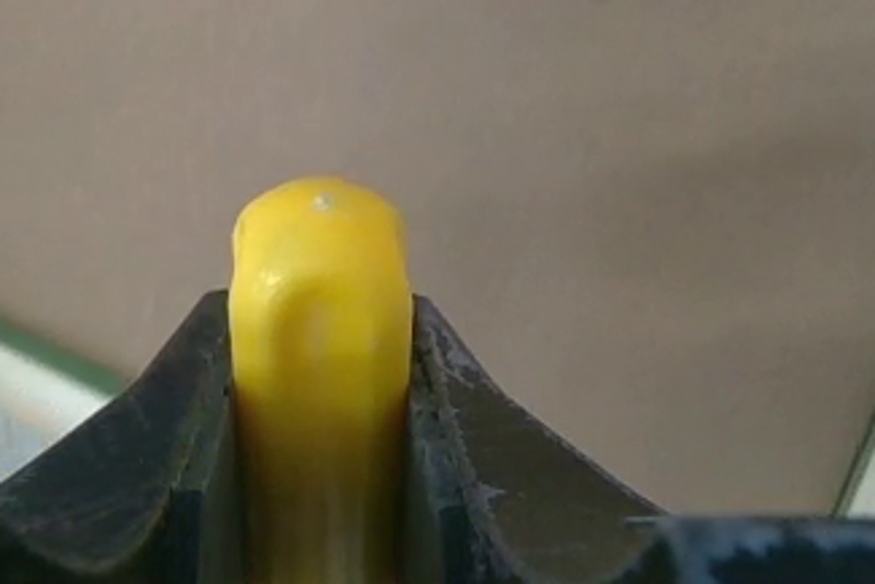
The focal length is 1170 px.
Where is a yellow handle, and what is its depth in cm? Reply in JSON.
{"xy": [324, 300], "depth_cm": 10.2}
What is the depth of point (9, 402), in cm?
26.0
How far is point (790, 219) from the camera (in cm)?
19.2
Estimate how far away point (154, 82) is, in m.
0.236
